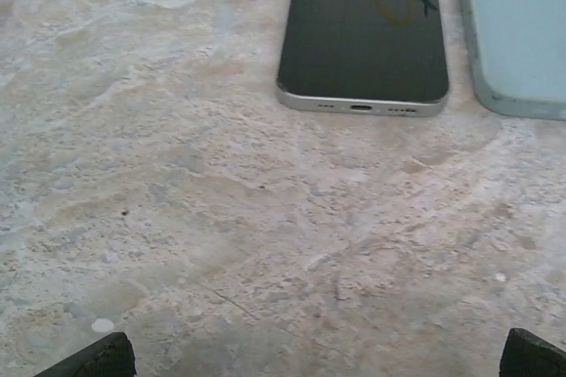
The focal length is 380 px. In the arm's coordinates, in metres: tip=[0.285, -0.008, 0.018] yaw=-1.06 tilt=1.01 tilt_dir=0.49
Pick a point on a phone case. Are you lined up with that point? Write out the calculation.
Phone case: at (545, 45)
Going straight down, the gripper lands at: (315, 362)
Offset right in the image ~ 0.107 m
Offset up in the image ~ 0.135 m
Image right, in the arm's axes = (cos(yaw), sin(yaw)) = (cos(-1.06), sin(-1.06)) = (0.489, -0.872)
Image up, in the arm's axes = (-sin(yaw), cos(yaw)) = (0.872, 0.489)
Move = offset right * image right + offset up * image up = 0.107 * (0.489, -0.872) + 0.135 * (0.872, 0.489) = (0.170, -0.027) m
Target = tip + move = (0.285, -0.008) + (0.170, -0.027) = (0.455, -0.035) m
Distance to move = sqrt(0.170**2 + (-0.027)**2) = 0.172 m
Lined up (within 0.02 m)? 0.172 >= 0.02, so no
